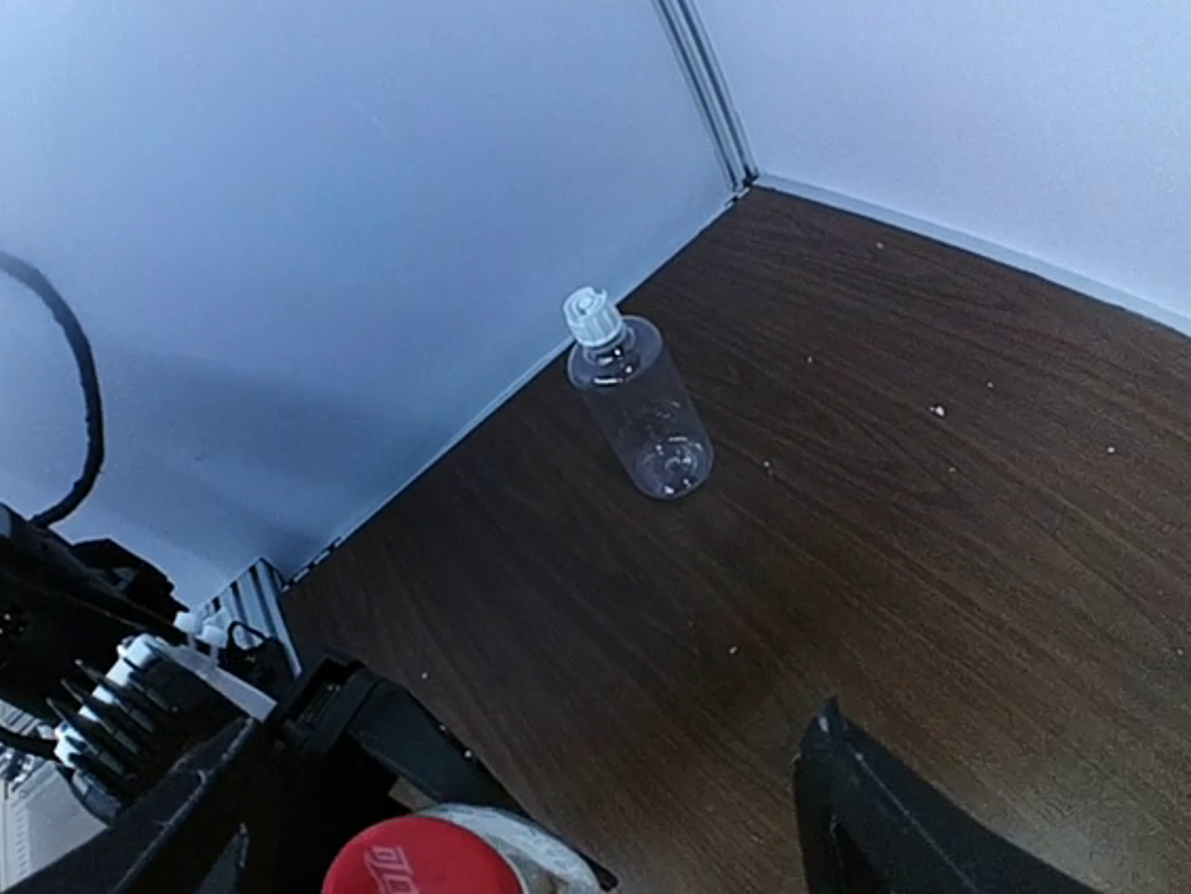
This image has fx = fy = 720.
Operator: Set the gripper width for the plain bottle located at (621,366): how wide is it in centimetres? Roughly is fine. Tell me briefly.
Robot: I'd say 6 cm.
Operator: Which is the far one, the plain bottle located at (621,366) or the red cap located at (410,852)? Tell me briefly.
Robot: I'd go with the plain bottle.
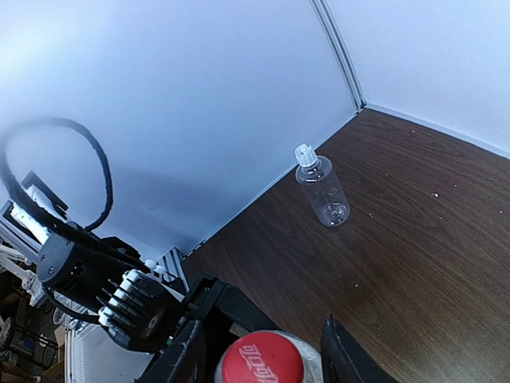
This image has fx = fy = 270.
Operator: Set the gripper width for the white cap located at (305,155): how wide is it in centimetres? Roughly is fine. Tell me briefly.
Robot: I'd say 3 cm.
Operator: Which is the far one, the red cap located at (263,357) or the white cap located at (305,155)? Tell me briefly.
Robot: I'd go with the white cap.
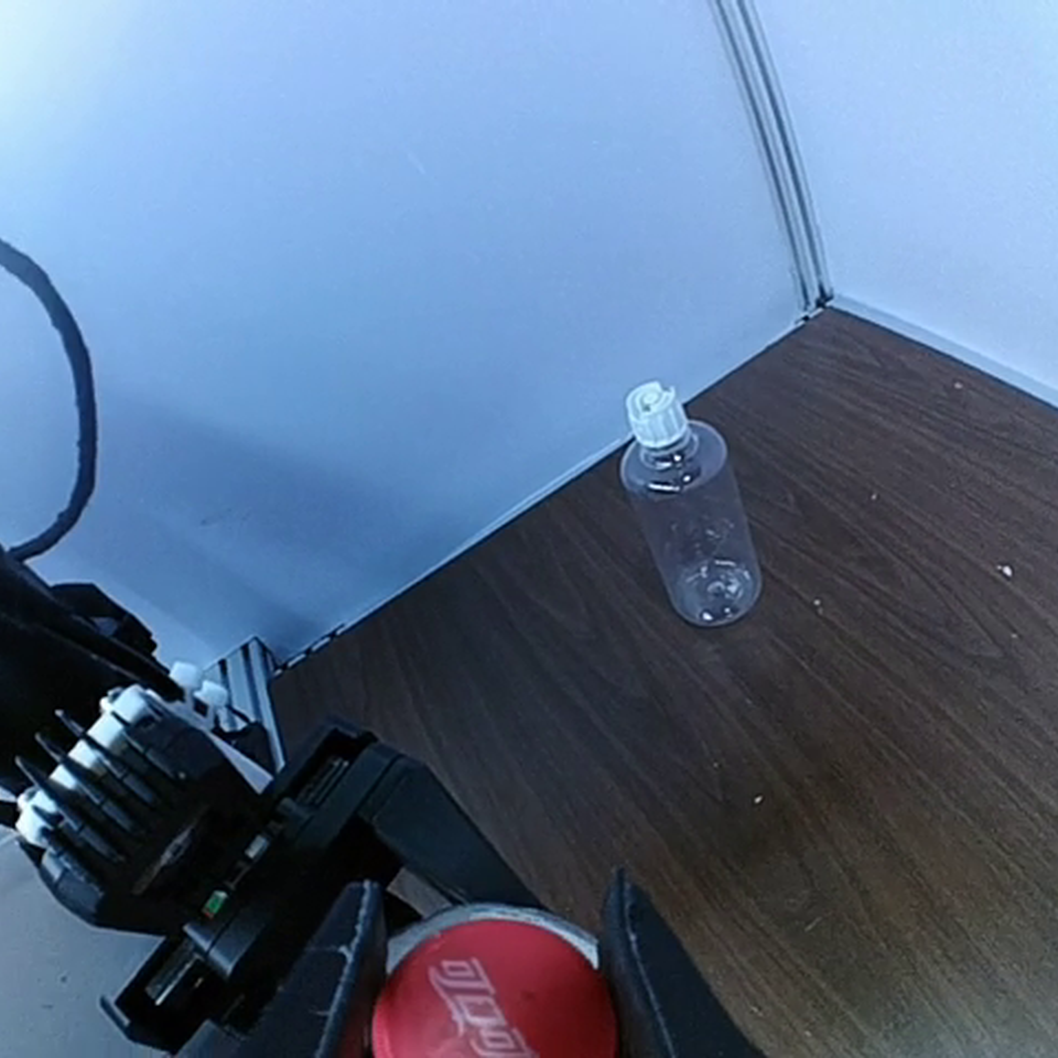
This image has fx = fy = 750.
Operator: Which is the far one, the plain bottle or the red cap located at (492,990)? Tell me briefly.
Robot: I'd go with the plain bottle.
